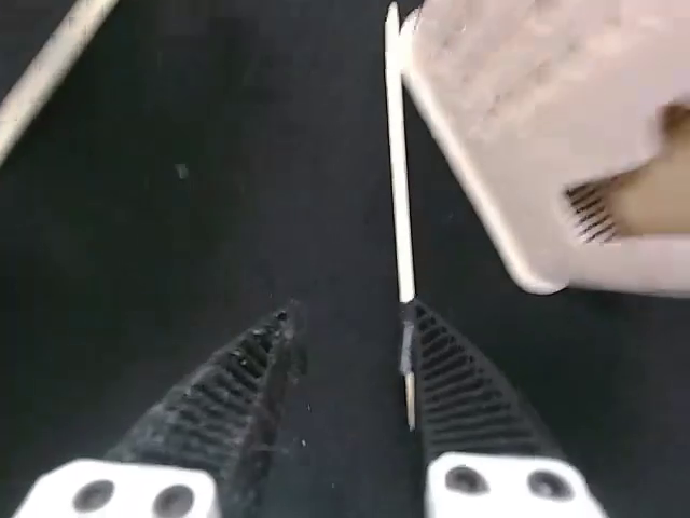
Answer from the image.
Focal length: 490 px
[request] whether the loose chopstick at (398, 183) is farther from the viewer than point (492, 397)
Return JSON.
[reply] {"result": true}
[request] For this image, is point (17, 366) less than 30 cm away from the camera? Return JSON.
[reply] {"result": true}
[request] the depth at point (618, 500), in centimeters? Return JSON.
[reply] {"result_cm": 23.3}
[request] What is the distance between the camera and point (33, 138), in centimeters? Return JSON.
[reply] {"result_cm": 20.4}
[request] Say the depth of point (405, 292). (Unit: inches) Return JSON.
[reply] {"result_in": 8.7}
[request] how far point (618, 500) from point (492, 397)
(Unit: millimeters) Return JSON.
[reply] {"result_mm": 193}
